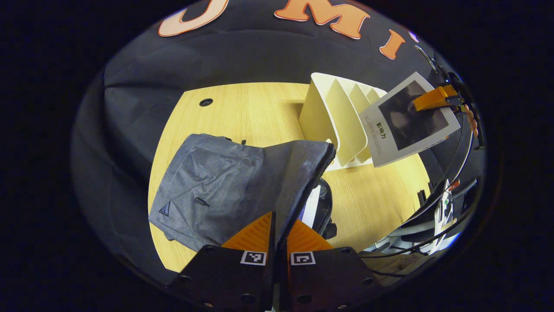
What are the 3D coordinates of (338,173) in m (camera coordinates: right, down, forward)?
(0.185, 0.053, 0.380)

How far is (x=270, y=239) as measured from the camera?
0.087 metres

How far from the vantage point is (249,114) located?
0.469 metres

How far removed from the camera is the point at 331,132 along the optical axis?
281 millimetres

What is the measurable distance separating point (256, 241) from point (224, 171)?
0.237 metres

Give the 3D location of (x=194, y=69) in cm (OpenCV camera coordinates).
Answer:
(-33.8, -42.0, 38.6)

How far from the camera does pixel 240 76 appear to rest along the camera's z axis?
19.83 inches

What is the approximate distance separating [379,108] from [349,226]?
35.6 centimetres

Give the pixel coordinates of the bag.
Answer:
(310, 208)

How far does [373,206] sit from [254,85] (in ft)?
2.396

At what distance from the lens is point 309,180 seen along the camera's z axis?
0.367 ft

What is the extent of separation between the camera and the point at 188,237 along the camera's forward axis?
203 mm

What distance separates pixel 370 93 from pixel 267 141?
0.419 metres

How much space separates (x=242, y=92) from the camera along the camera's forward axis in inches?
20.84

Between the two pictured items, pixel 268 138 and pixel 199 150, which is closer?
pixel 199 150

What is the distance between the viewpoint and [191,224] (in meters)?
0.220

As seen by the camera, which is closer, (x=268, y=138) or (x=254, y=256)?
(x=254, y=256)

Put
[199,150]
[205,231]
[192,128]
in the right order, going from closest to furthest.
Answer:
[205,231], [199,150], [192,128]
